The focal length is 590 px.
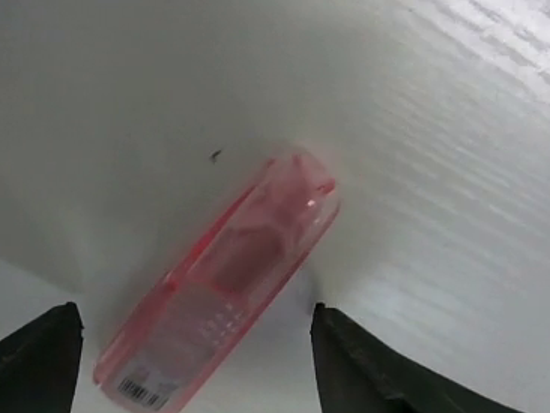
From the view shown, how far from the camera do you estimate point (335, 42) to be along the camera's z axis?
124 millimetres

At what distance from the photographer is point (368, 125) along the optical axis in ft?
0.43

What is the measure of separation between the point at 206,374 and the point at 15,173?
0.07 meters

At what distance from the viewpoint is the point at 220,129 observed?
13.1 cm

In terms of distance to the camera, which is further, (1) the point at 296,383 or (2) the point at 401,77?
(1) the point at 296,383

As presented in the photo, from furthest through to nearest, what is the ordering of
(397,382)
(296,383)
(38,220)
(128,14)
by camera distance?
(296,383), (38,220), (128,14), (397,382)

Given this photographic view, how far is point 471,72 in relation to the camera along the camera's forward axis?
0.414 feet

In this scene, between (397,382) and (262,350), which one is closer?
(397,382)

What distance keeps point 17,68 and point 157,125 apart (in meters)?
0.03

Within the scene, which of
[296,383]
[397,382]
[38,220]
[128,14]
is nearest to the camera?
[397,382]

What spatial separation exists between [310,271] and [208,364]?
0.04m

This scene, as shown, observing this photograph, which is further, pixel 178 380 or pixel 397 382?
pixel 178 380

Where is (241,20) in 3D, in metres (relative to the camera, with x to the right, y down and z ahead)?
(-0.007, -0.037, 0.121)

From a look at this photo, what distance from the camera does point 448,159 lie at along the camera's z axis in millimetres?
135

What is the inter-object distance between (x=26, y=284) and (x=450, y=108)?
0.11 meters

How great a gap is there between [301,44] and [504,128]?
4.7 centimetres

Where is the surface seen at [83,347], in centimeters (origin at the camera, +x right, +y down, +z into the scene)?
(-5.4, 3.9, 15.8)

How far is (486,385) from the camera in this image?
0.16 m

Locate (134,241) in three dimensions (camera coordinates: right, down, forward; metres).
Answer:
(-0.035, 0.009, 0.144)

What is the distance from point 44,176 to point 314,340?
0.08 metres

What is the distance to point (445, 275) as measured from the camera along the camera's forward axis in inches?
5.82

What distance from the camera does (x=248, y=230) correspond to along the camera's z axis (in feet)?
0.45

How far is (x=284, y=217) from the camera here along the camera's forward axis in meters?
0.14
